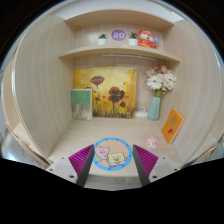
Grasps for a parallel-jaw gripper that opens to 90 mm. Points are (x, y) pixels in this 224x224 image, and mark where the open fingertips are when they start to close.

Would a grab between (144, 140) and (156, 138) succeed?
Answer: Yes

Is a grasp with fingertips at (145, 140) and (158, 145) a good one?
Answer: Yes

